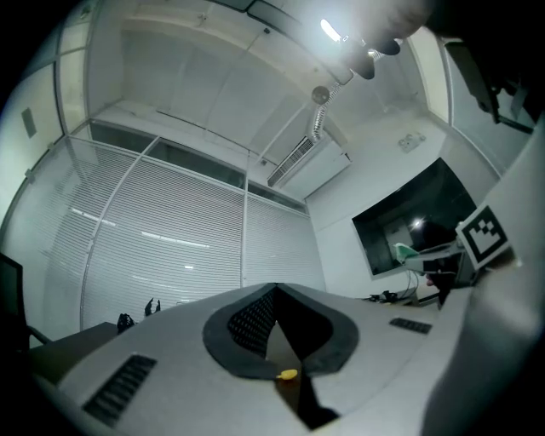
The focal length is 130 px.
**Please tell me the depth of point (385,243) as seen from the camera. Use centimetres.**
109.6 cm

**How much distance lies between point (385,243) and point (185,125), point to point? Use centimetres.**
301.9 cm

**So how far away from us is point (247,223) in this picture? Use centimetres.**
141.9 cm

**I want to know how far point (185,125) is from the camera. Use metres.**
1.429 m

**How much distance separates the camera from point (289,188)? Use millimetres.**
2153 mm

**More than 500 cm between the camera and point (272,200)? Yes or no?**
No

